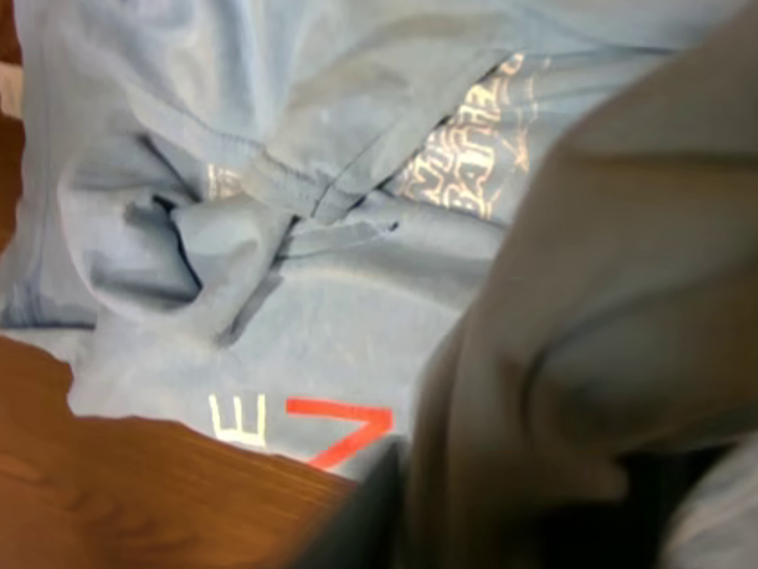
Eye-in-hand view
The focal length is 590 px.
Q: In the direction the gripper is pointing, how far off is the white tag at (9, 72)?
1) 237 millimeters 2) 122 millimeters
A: 1
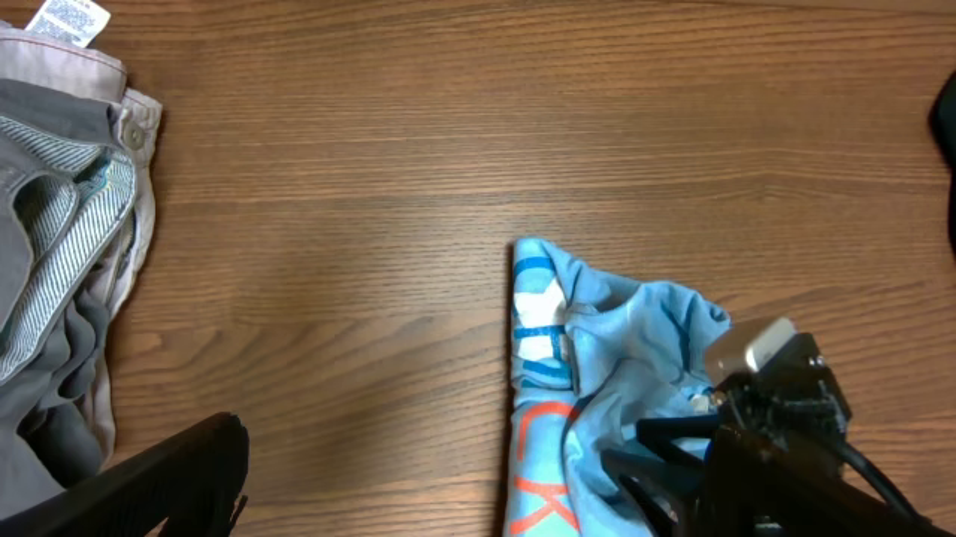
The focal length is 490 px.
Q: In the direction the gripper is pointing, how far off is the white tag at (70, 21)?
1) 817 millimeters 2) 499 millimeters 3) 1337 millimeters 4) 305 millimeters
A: 4
